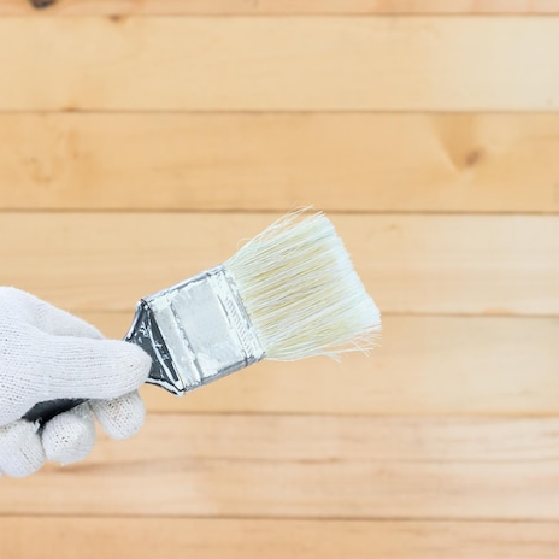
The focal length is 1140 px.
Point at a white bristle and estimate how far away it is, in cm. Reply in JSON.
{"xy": [304, 290], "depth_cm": 57.3}
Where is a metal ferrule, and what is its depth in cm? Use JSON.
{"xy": [195, 331], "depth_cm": 55.6}
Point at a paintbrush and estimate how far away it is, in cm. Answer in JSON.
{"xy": [249, 312], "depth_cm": 56.5}
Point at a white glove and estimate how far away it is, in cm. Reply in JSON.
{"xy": [1, 384], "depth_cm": 55.4}
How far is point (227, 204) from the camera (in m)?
0.73
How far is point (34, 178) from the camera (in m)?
0.74
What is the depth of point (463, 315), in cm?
71.9
